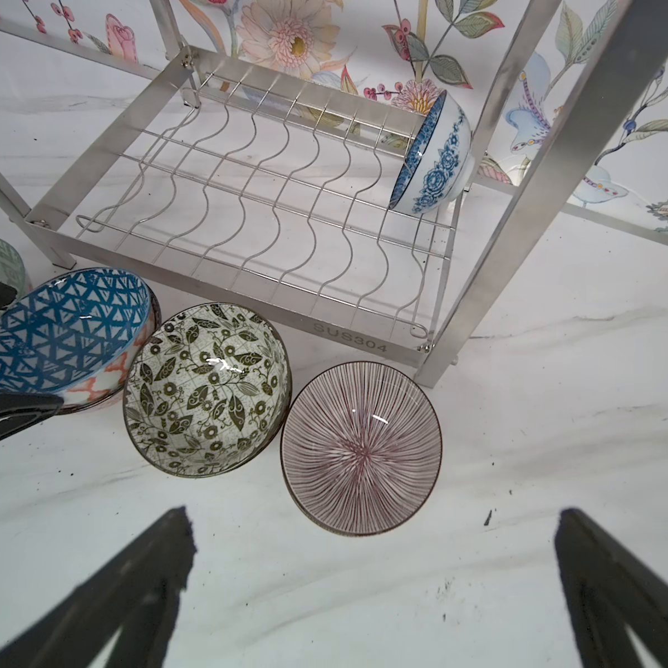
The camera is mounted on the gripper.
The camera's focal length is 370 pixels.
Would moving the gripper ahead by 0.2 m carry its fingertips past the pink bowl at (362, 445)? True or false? True
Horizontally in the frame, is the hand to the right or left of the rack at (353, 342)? Right
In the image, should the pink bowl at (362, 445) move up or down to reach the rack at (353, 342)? Up
